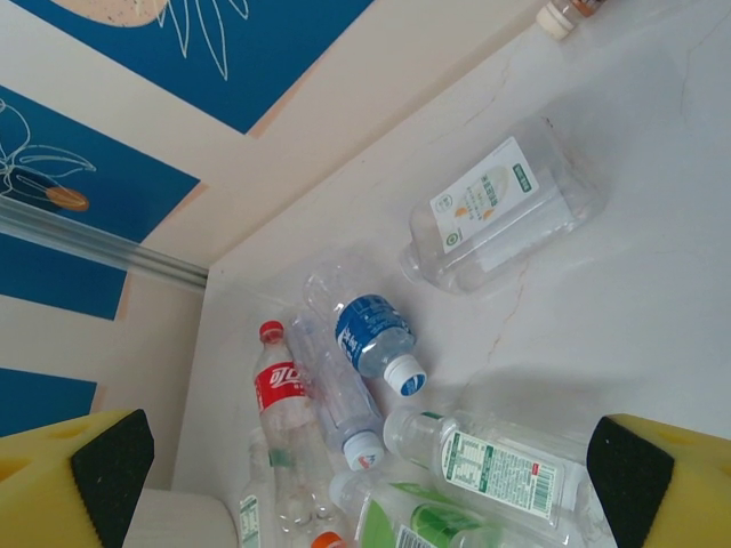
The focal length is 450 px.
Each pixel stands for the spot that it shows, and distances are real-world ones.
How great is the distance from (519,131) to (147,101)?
43.2cm

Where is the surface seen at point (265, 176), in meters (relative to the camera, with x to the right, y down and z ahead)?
(-0.141, -0.141, 0.649)

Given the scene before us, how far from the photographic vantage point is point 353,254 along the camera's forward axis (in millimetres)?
535

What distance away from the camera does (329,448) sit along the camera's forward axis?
0.398m

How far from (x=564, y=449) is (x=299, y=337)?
0.282 metres

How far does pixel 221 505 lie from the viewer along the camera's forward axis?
56.0 cm

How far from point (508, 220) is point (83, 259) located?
74.5 cm

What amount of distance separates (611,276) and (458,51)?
29.9cm

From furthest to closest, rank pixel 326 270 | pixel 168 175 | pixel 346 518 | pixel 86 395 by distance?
1. pixel 86 395
2. pixel 168 175
3. pixel 326 270
4. pixel 346 518

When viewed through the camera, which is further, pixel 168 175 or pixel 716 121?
pixel 168 175

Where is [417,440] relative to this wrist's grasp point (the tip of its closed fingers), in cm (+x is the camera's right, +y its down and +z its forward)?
(3.8, 8.6, 22.9)

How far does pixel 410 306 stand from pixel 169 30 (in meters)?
0.370

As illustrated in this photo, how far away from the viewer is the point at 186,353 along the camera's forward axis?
0.843 meters

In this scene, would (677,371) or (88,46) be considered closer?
(677,371)

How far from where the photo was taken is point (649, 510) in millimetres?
76

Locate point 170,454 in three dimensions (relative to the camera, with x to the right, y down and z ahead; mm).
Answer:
(-327, 307, 756)

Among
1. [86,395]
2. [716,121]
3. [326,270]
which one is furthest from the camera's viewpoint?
[86,395]

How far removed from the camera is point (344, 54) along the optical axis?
476 millimetres

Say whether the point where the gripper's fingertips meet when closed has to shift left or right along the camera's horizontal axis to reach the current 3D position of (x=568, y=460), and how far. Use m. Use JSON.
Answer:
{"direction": "right", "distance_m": 0.109}

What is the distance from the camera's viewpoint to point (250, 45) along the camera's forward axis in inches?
18.35

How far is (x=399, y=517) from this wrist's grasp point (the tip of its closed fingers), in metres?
0.245

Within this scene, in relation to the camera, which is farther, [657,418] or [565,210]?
[565,210]

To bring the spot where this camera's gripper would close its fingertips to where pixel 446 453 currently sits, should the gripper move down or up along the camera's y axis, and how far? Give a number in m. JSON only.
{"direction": "down", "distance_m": 0.082}

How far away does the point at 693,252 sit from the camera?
0.895 ft

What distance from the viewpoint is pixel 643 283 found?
0.945 feet

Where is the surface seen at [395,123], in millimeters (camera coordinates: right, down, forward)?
(41, -187, 558)

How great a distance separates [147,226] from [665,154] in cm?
73.4
